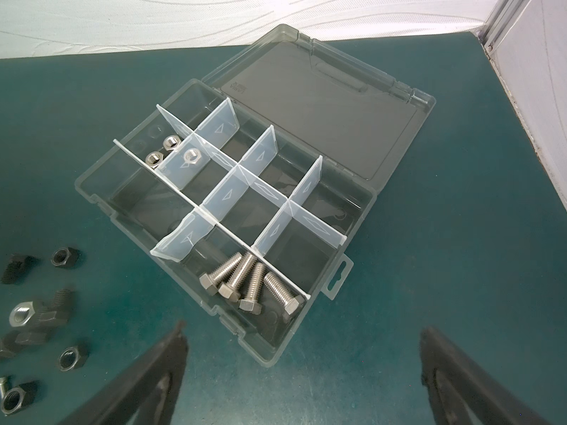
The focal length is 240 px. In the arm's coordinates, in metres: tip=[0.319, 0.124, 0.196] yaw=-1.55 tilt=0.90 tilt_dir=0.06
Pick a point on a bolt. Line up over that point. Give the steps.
Bolt: at (229, 288)
Where the gripper would land: (306, 330)
Error right in the picture ≈ -0.082 m
Error up in the picture ≈ 0.039 m
Picture right, in the arm's axes = (cos(yaw), sin(yaw)) = (cos(-1.55), sin(-1.55)) = (0.021, -1.000)
Picture up, in the arm's axes = (-sin(yaw), cos(yaw)) = (1.000, 0.021)
Move = error right × picture right + error up × picture up = -0.082 × (0.021, -1.000) + 0.039 × (1.000, 0.021) = (0.037, 0.083) m
Target = tip + move = (0.319, 0.124) + (0.037, 0.083) = (0.356, 0.207) m
Distance to move = √(0.037² + 0.083²) = 0.091 m
Lined up before the move (within 0.02 m)? 0.091 ≥ 0.02, so no
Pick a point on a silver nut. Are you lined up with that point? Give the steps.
Silver nut: at (23, 312)
Where the gripper would land: (306, 330)
Error right in the picture ≈ -0.318 m
Error up in the picture ≈ 0.019 m
Picture right, in the arm's axes = (cos(yaw), sin(yaw)) = (cos(-1.55), sin(-1.55)) = (0.021, -1.000)
Picture up, in the arm's axes = (-sin(yaw), cos(yaw)) = (1.000, 0.021)
Move = error right × picture right + error up × picture up = -0.318 × (0.021, -1.000) + 0.019 × (1.000, 0.021) = (0.012, 0.318) m
Target = tip + move = (0.319, 0.124) + (0.012, 0.318) = (0.331, 0.442) m
Distance to move = √(0.012² + 0.318²) = 0.318 m
Lined up (within 0.02 m)? 0.318 ≥ 0.02, so no
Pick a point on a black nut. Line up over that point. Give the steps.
Black nut: at (63, 259)
Where the gripper would land: (306, 330)
Error right in the picture ≈ -0.301 m
Error up in the picture ≈ 0.075 m
Picture right, in the arm's axes = (cos(yaw), sin(yaw)) = (cos(-1.55), sin(-1.55)) = (0.021, -1.000)
Picture up, in the arm's axes = (-sin(yaw), cos(yaw)) = (1.000, 0.021)
Move = error right × picture right + error up × picture up = -0.301 × (0.021, -1.000) + 0.075 × (1.000, 0.021) = (0.069, 0.303) m
Target = tip + move = (0.319, 0.124) + (0.069, 0.303) = (0.388, 0.427) m
Distance to move = √(0.069² + 0.303²) = 0.311 m
Lined up before the move (within 0.02 m)? 0.311 ≥ 0.02, so no
